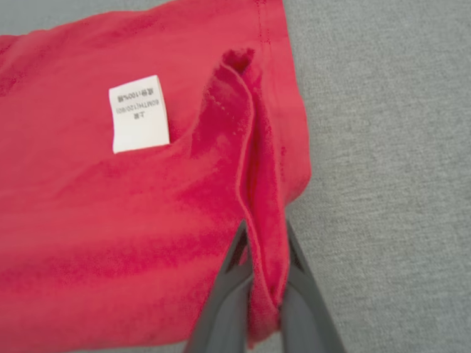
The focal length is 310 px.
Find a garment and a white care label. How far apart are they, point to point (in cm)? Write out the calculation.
Garment: at (39, 243), depth ≈ 15.0 cm
White care label: at (136, 98), depth ≈ 14.3 cm
Offset in the image plane ≈ 8.6 cm
Depth offset = 15.0 − 14.3 = 0.7 cm
Straight-line distance = √(offset in the image plane² + depth offset²) = √(8.6² + 0.7²) = 8.6 cm
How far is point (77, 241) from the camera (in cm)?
14.7
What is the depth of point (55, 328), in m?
0.137
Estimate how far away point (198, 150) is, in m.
0.158
